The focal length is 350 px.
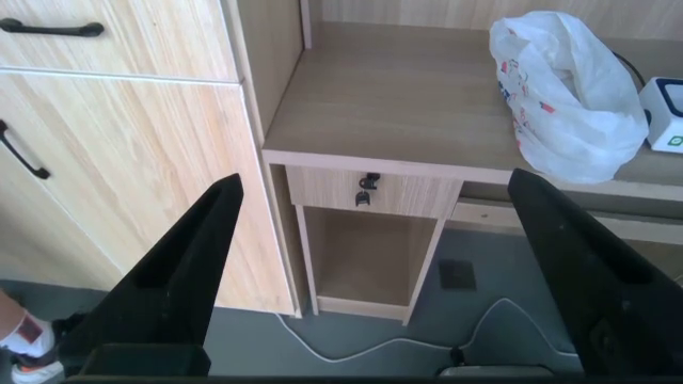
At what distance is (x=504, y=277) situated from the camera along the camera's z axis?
3.554 ft

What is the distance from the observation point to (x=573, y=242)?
9.5cm

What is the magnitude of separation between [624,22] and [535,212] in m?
0.89

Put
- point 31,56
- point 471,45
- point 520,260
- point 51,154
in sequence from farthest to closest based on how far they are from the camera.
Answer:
point 520,260
point 471,45
point 51,154
point 31,56

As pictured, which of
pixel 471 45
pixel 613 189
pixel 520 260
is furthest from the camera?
pixel 520 260

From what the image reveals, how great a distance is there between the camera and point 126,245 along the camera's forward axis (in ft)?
2.45

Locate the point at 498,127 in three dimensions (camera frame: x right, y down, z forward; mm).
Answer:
(252, -115, 554)

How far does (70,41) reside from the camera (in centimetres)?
41.0

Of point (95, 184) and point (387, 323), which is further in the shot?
point (387, 323)

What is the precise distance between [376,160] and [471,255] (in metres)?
0.76

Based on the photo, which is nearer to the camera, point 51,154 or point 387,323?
point 51,154

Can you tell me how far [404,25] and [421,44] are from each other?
80 millimetres

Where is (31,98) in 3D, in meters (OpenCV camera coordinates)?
(-0.426, -0.140, 0.478)

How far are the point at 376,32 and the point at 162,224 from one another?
585 millimetres

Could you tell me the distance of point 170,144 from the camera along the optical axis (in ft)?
1.70

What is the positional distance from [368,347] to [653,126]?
78.6cm

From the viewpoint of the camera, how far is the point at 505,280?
42.56 inches

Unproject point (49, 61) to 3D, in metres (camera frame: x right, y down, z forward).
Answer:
(-0.363, -0.174, 0.433)

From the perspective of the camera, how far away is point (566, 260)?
98mm

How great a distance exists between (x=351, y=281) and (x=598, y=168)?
0.66m

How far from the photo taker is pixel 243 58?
425mm

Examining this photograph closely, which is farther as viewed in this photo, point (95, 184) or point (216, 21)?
point (95, 184)

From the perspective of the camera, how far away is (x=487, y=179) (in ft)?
1.66
